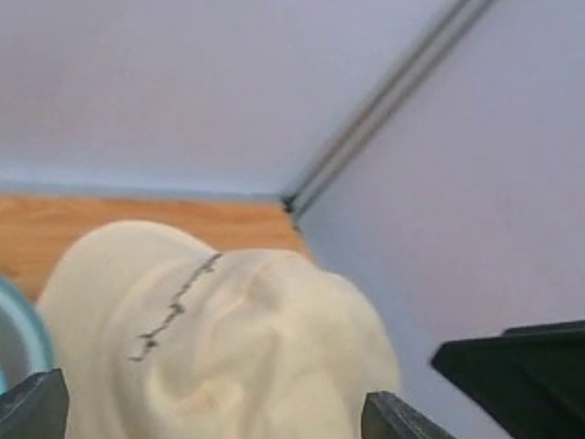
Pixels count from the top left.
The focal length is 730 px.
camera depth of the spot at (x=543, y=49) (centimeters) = 78.0
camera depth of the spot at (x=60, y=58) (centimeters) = 61.4
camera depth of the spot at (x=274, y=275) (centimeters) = 40.3
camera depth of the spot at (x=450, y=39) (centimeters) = 83.8
